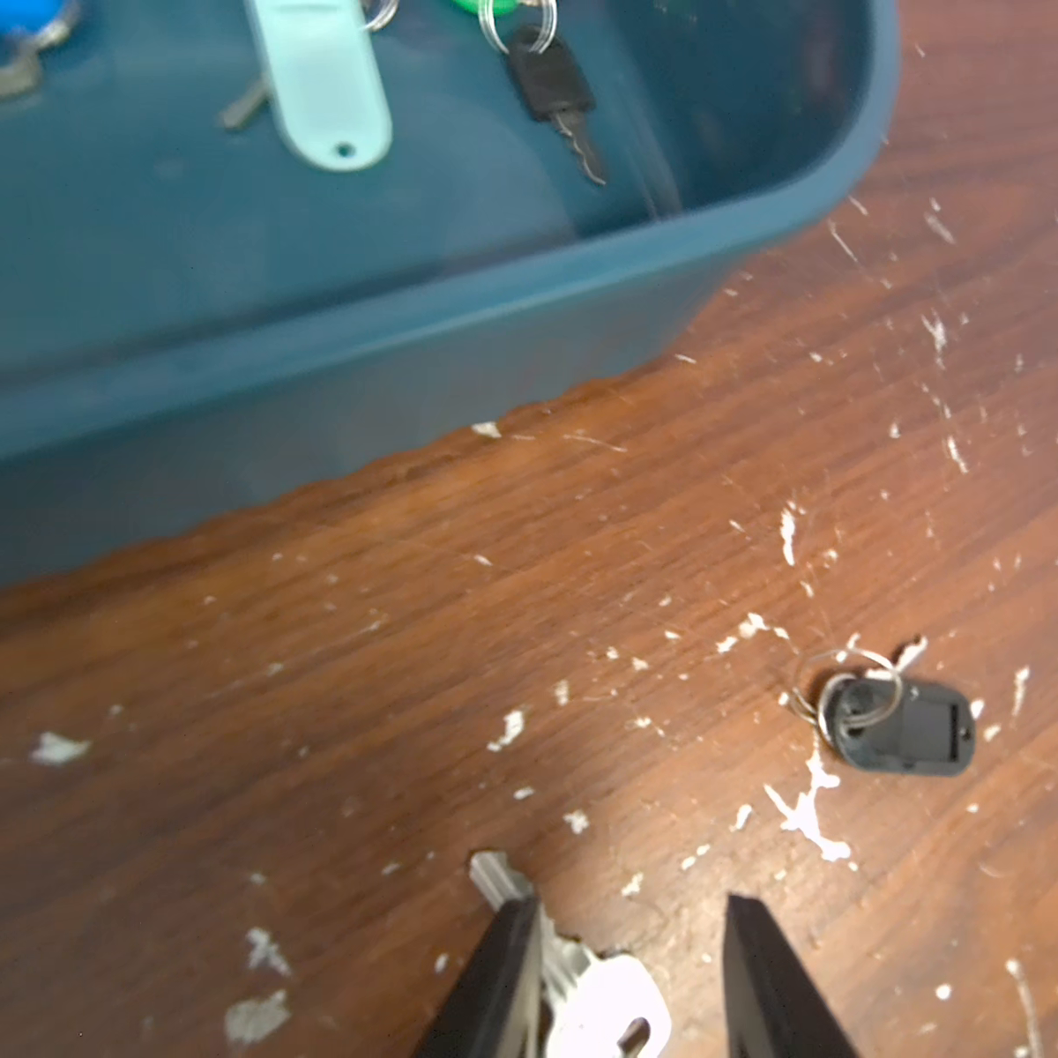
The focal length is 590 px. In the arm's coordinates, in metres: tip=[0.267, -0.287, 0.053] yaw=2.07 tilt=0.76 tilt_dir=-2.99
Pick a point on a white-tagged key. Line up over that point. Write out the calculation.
White-tagged key: pixel (602, 999)
Going straight down, the gripper lands at: (568, 851)
Offset right in the picture ≈ 0.007 m
Offset up in the picture ≈ -0.027 m
Picture right, in the arm's axes = (cos(yaw), sin(yaw)) = (cos(2.07), sin(2.07)) = (-0.479, 0.878)
Picture up, in the arm's axes = (-sin(yaw), cos(yaw)) = (-0.878, -0.479)
Move = offset right × picture right + offset up × picture up = 0.007 × (-0.479, 0.878) + (-0.027) × (-0.878, -0.479) = (0.020, 0.019) m
New position = tip + move = (0.267, -0.287) + (0.020, 0.019) = (0.287, -0.268) m
Length of the move = √(0.020² + 0.019²) = 0.028 m
Lined up to begin with (within 0.02 m)? 0.028 ≥ 0.02, so no
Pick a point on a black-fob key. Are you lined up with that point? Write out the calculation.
Black-fob key: pixel (904, 728)
Going straight down, the gripper lands at: (568, 851)
Offset right in the picture ≈ 0.090 m
Offset up in the picture ≈ 0.024 m
Picture right, in the arm's axes = (cos(yaw), sin(yaw)) = (cos(2.07), sin(2.07)) = (-0.479, 0.878)
Picture up, in the arm's axes = (-sin(yaw), cos(yaw)) = (-0.878, -0.479)
Move = offset right × picture right + offset up × picture up = 0.090 × (-0.479, 0.878) + 0.024 × (-0.878, -0.479) = (-0.064, 0.068) m
New position = tip + move = (0.267, -0.287) + (-0.064, 0.068) = (0.203, -0.219) m
Length of the move = √((-0.064)² + 0.068²) = 0.093 m
Lined up (within 0.02 m)? 0.093 ≥ 0.02, so no
